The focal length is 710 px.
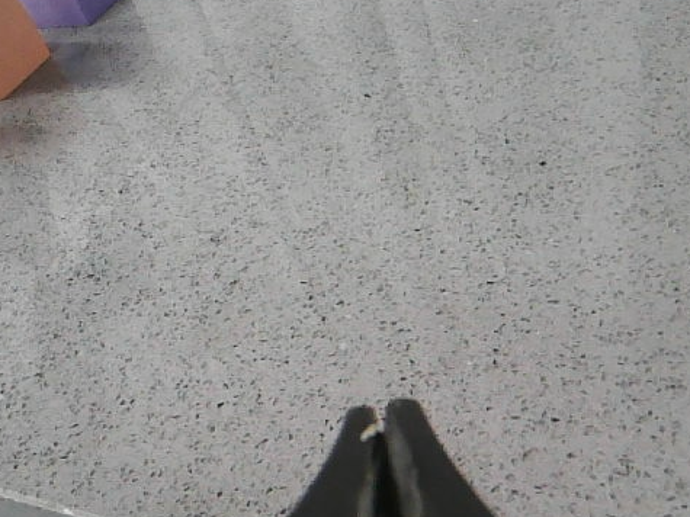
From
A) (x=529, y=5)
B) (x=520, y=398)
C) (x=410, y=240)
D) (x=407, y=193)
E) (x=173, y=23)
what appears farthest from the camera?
(x=173, y=23)

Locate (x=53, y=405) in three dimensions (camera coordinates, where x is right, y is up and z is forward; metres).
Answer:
(-0.124, -0.063, 0.313)

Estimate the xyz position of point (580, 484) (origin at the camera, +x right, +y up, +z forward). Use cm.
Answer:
(7.8, -7.5, 23.3)

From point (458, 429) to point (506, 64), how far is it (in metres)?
0.24

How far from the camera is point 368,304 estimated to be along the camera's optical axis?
0.31m

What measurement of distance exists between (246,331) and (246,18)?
0.31 m

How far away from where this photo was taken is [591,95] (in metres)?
0.38

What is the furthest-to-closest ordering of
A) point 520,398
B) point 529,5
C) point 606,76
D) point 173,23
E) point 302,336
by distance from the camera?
1. point 173,23
2. point 529,5
3. point 606,76
4. point 302,336
5. point 520,398

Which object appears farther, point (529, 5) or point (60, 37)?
point (60, 37)

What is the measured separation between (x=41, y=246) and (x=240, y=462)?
0.20 meters

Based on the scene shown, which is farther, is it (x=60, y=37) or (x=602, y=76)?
(x=60, y=37)

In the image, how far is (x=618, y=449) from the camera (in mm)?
239

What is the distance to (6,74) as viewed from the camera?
0.53 m

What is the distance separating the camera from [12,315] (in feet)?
1.18

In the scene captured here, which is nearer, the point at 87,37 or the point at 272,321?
the point at 272,321

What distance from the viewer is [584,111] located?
14.65 inches

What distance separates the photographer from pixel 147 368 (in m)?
0.32

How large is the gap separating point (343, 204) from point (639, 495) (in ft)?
0.65

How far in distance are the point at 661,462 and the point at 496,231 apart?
0.13 meters

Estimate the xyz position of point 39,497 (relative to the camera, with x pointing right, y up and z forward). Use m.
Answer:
(-0.117, -0.092, 0.282)

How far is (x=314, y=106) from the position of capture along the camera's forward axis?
0.43 m

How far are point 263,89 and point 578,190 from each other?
0.727 ft

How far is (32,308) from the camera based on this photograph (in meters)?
0.36
